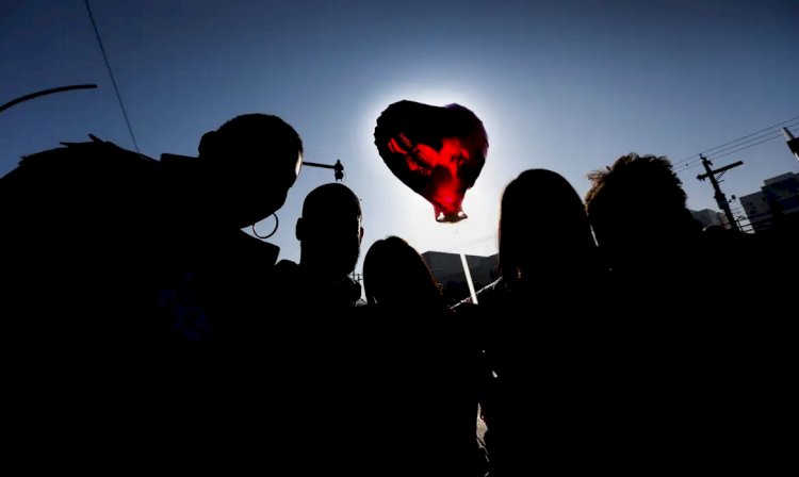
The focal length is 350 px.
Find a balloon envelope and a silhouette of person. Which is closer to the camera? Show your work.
Balloon envelope: at (434, 151), depth ≈ 136.9 cm
Silhouette of person: at (680, 326), depth ≈ 86.4 cm
Compare the depths: 86.4 < 136.9
Answer: silhouette of person
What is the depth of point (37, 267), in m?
0.68
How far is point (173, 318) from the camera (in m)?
0.77
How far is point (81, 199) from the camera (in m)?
0.75
